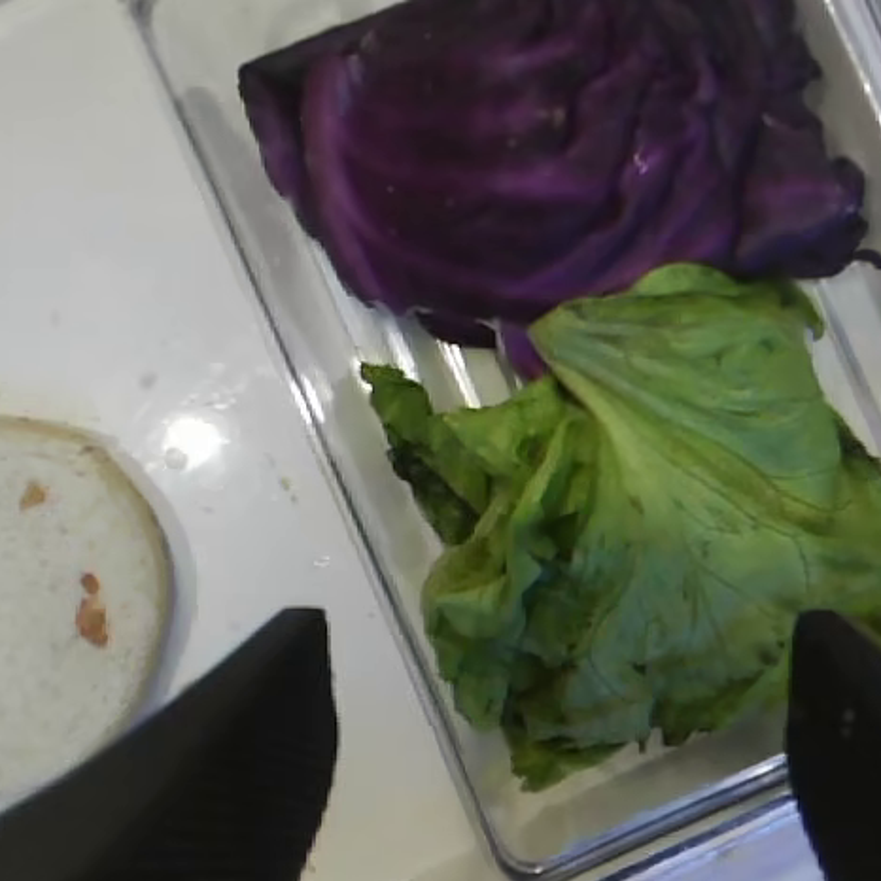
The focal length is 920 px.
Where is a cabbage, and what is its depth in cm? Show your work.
Pixel: (558, 159)
Edge pixels: (312, 236), (808, 86)
Span in pixels = sqrt((808 - 312)^2 + (236 - 86)^2) = 518 px
Real span ≈ 11.3 cm
Depth = focal length * real span / span in pixels = 920 * 11.3 / 518 = 20.1 cm
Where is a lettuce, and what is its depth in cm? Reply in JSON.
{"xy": [662, 532], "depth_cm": 19.2}
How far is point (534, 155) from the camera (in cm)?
18.3
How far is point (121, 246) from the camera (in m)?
0.226
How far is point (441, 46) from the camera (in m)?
0.190
